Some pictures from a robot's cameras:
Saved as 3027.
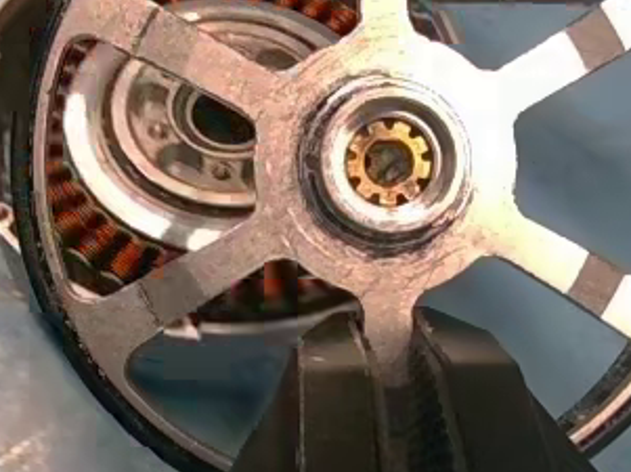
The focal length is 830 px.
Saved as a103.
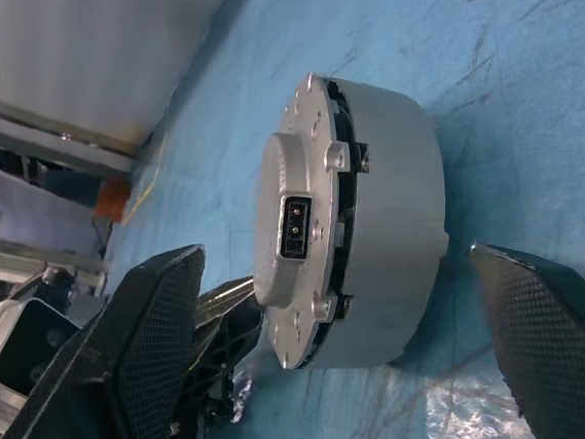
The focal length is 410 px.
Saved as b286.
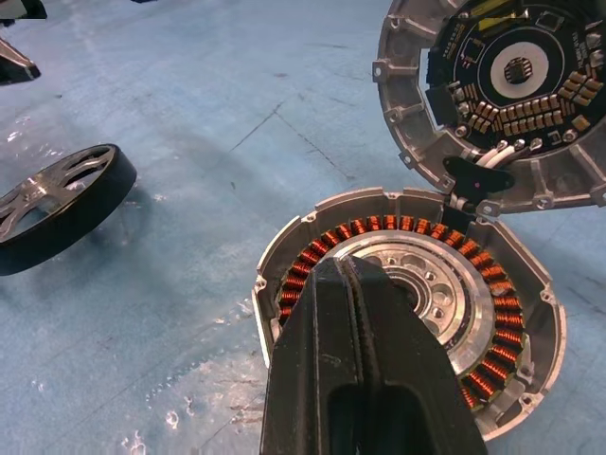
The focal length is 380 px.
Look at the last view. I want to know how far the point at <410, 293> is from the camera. The depth is 13 cm.
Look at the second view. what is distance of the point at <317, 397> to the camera Depth: 17 cm.
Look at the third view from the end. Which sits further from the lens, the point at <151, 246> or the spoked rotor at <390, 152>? The point at <151, 246>, by depth.
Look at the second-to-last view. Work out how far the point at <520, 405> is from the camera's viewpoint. 8 cm, roughly.
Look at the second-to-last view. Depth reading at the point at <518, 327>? Somewhere near 8 cm.
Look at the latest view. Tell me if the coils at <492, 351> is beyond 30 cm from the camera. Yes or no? No.
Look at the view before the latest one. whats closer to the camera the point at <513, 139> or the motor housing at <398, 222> Should be the motor housing at <398, 222>.
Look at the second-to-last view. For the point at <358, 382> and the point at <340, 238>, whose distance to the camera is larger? That's the point at <358, 382>.
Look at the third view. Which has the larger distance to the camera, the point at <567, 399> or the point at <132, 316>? The point at <132, 316> is further away.
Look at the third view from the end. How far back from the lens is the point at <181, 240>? Looks like 14 cm.
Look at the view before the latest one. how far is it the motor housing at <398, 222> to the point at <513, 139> Just about 5 cm.
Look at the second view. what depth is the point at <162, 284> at Around 8 cm.
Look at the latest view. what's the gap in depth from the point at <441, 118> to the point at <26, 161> About 13 cm.
